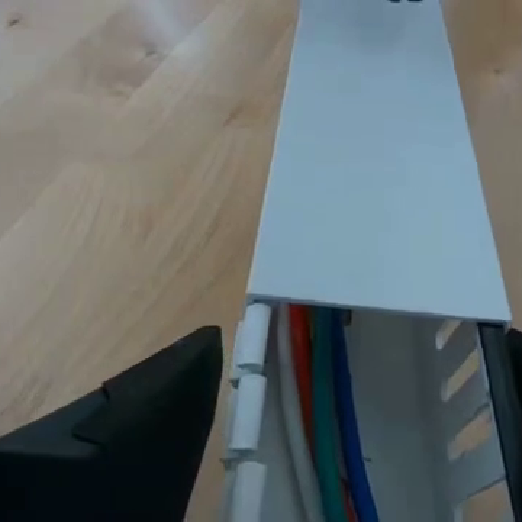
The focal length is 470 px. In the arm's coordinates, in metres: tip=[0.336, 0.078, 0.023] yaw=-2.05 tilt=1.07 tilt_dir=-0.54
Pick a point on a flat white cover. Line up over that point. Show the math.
Flat white cover: pixel (374, 160)
Where the gripper would land: (361, 347)
Error right in the picture ≈ 0.001 m
Error up in the picture ≈ 0.034 m
Picture right, in the arm's axes = (cos(yaw), sin(yaw)) = (cos(-2.05), sin(-2.05)) = (-0.461, -0.887)
Picture up, in the arm's axes = (-sin(yaw), cos(yaw)) = (0.887, -0.461)
Move = error right × picture right + error up × picture up = 0.001 × (-0.461, -0.887) + 0.034 × (0.887, -0.461) = (0.030, -0.017) m
Target = tip + move = (0.336, 0.078) + (0.030, -0.017) = (0.366, 0.061) m
Length of the move = √(0.030² + (-0.017)²) = 0.034 m
Lined up already (within 0.02 m)? 0.034 ≥ 0.02, so no
